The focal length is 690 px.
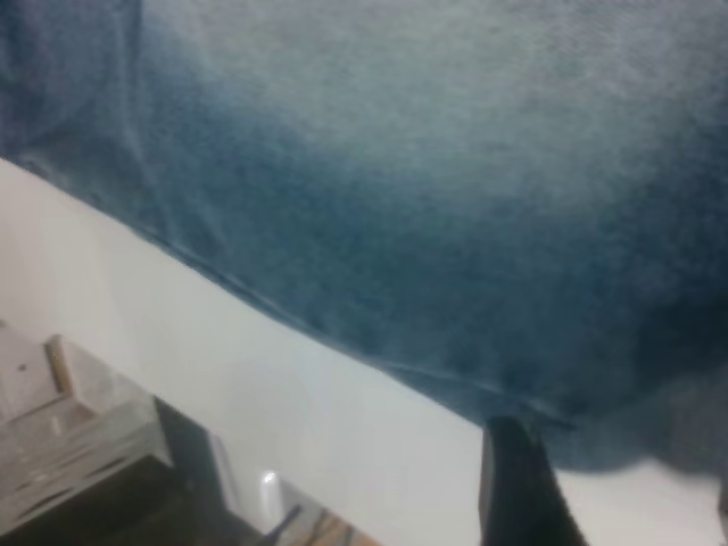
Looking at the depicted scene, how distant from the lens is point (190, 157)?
227mm

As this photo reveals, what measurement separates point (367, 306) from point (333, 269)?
15 millimetres

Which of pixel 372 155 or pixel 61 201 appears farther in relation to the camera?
pixel 61 201

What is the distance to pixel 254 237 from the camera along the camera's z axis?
21.8cm

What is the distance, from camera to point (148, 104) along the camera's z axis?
0.233 m

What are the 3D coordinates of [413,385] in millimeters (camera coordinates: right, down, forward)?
(16, 30, 197)

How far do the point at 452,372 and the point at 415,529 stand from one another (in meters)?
0.072

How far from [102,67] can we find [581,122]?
0.179 m

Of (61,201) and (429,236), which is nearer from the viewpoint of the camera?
(429,236)

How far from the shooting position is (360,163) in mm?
175

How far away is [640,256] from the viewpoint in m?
0.136

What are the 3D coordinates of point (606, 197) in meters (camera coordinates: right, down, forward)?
(0.049, -0.016, 0.137)

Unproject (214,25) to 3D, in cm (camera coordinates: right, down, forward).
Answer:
(-4.0, -7.0, 19.3)

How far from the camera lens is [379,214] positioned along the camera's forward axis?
0.177 meters

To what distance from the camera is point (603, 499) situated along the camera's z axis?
0.166 metres

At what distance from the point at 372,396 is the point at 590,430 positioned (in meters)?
0.075

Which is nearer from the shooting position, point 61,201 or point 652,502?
point 652,502

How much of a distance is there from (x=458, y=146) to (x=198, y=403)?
0.644 feet

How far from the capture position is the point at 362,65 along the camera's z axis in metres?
0.163

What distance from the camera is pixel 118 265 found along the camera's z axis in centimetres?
31.1

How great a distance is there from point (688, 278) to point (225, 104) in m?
0.133

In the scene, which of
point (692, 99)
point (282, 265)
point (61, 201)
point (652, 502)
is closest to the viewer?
point (692, 99)

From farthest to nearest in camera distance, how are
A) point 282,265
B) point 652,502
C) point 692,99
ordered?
1. point 282,265
2. point 652,502
3. point 692,99
